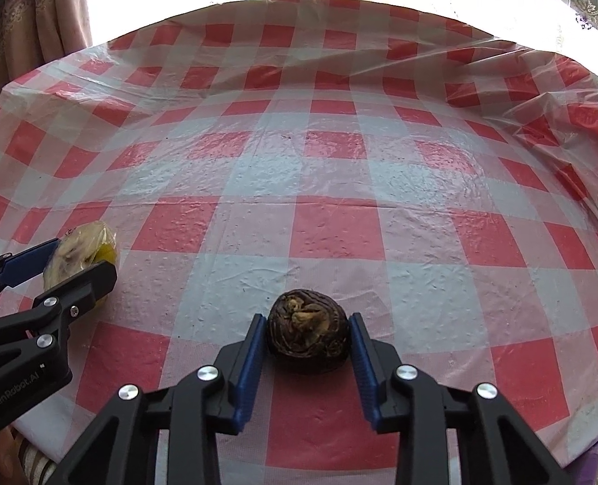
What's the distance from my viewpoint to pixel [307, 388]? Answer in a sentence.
Pixel [307, 388] sits about 0.109 m away.

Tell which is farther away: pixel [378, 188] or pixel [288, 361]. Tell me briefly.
Farther: pixel [378, 188]

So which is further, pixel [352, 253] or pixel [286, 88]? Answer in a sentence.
It would be pixel [286, 88].

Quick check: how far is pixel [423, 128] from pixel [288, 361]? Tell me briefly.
0.302 m or so.

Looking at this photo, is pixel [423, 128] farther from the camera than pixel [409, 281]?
yes

